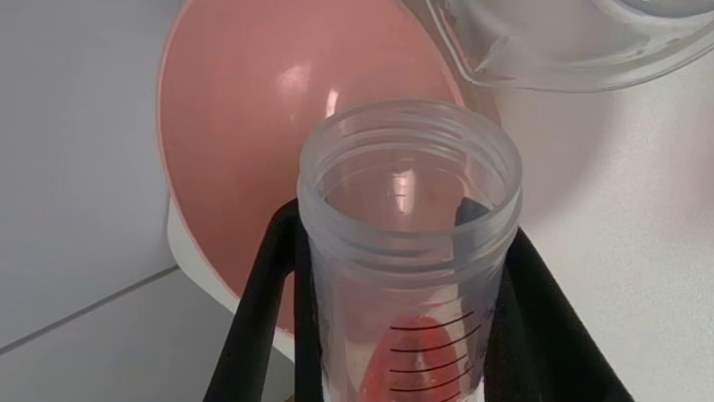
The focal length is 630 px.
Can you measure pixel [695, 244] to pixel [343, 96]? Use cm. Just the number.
15.4
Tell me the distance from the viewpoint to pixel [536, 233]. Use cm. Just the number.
27.1
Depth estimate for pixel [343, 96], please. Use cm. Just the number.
28.5
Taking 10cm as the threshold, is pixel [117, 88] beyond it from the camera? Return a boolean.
True
